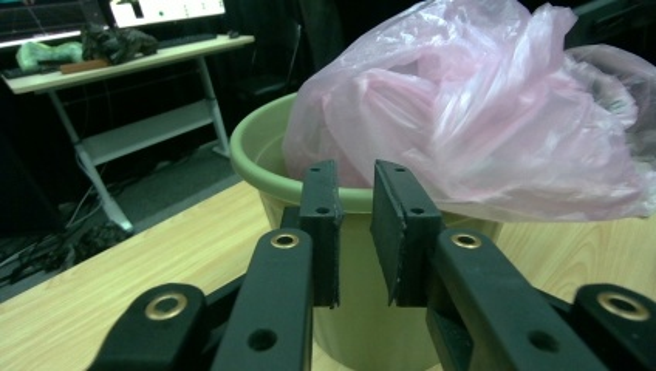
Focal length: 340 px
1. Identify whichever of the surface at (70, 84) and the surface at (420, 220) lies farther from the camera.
surface at (70, 84)
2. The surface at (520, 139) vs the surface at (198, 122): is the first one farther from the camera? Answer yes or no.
No
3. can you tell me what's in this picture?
a black two-jawed gripper is in front of a bucket with crumpled see-through plastic in it on a wooden surface, with another desk and screens in the background.
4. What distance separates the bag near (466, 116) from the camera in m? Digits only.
0.16
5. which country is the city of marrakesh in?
morocco
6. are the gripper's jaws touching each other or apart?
slightly apart
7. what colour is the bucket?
light green
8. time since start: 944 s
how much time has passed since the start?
944 s
